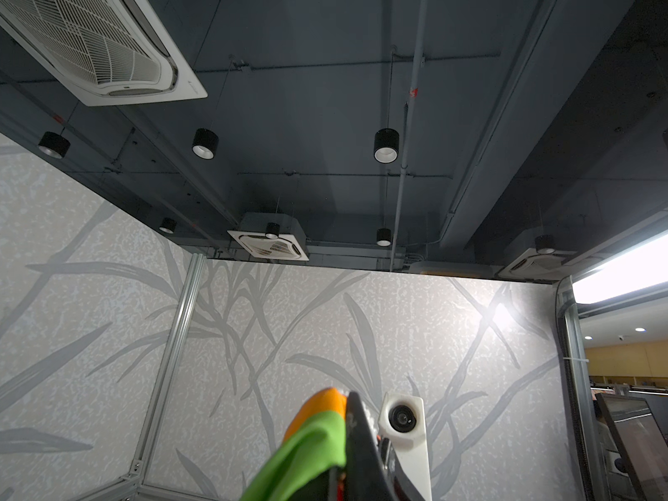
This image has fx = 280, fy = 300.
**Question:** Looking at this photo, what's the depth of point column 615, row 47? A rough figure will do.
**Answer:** I'd say 200 cm.

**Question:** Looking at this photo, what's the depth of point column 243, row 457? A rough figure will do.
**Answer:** I'd say 70 cm.

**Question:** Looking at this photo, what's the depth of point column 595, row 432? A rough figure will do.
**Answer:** I'd say 59 cm.

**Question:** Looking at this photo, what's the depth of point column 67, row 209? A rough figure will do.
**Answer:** I'd say 53 cm.

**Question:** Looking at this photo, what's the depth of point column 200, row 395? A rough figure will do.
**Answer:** I'd say 77 cm.

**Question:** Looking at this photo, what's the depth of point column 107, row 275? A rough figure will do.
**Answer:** I'd say 61 cm.

